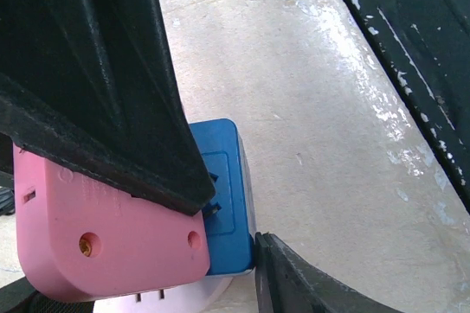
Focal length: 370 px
> After flipping this image so top swaps with bottom, is the pink block at column 140, row 239 on the left or right?
(A) left (B) right
(A) left
> If the photo is flipped horizontally, on which side of the blue socket block at column 229, row 224 would the pink block at column 140, row 239 appear: right or left?
(A) right (B) left
(A) right
